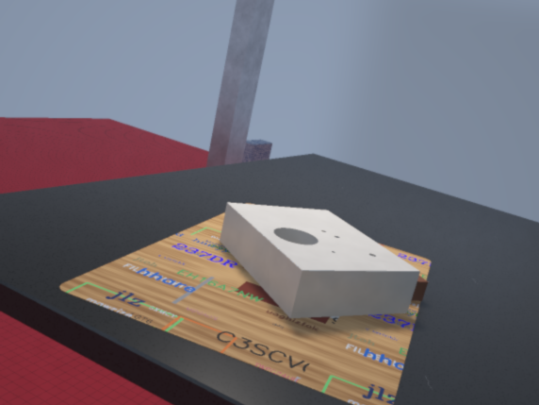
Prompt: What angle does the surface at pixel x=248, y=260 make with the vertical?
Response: 0 deg

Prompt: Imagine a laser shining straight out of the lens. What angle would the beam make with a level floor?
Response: 15 deg

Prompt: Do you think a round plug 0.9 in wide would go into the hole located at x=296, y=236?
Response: yes

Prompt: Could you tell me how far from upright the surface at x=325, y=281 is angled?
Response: 0 deg

